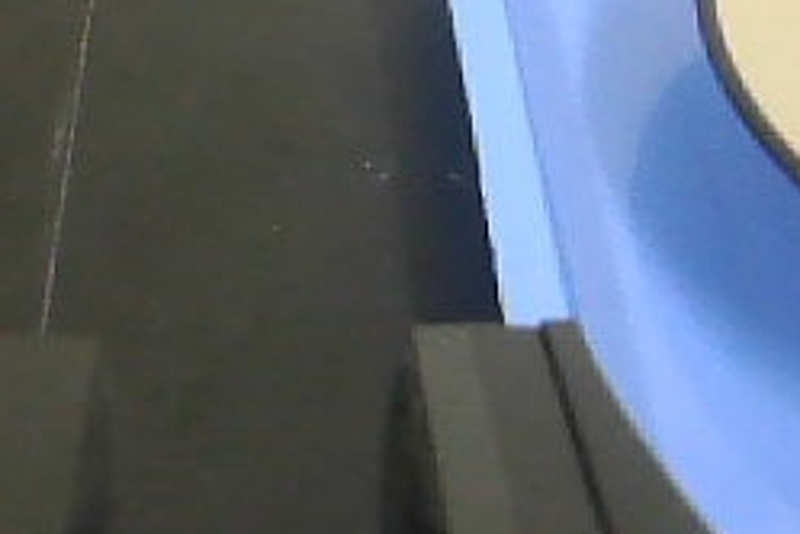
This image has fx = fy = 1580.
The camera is 12.2 inches above the work surface.
